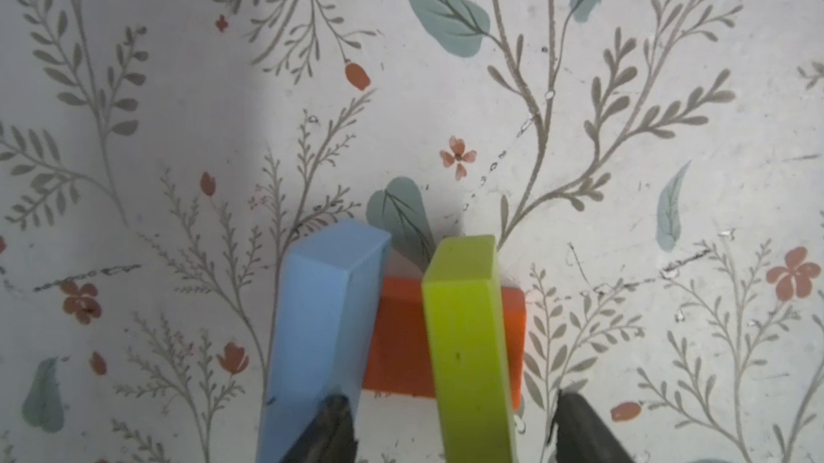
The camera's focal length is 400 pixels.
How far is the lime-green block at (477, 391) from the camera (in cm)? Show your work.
True size ≈ 1.5 cm
Opposite edges: (436, 396), (509, 388)
Size in pixels = √((509 - 436)² + (396 - 388)²) = 73 px
Distance = focal length · true size / size in pixels = 400 · 1.5 / 73 = 8.2 cm
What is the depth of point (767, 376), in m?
0.123
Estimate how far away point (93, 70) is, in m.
0.132
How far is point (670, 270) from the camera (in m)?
0.121
